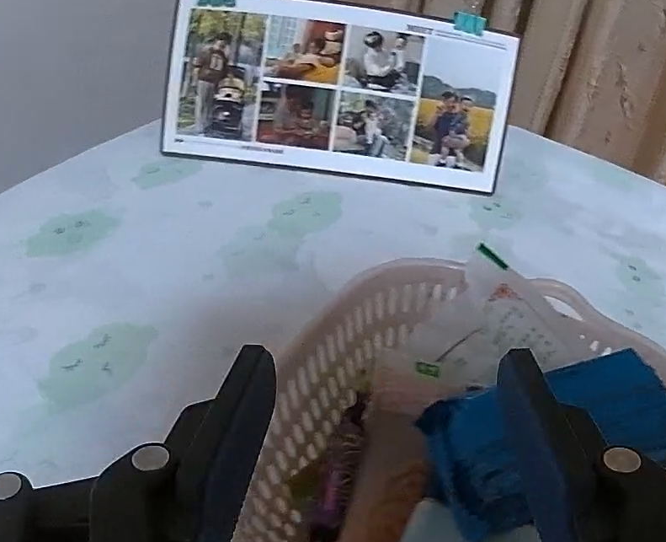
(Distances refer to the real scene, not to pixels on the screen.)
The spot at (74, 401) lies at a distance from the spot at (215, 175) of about 225 millimetres.
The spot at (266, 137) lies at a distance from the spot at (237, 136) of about 24 millimetres.
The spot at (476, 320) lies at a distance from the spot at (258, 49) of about 284 millimetres.
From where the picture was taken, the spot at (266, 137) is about 409 millimetres away.
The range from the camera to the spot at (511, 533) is 132 millimetres.
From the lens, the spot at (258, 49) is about 384 millimetres away.
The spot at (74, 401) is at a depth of 219 millimetres.
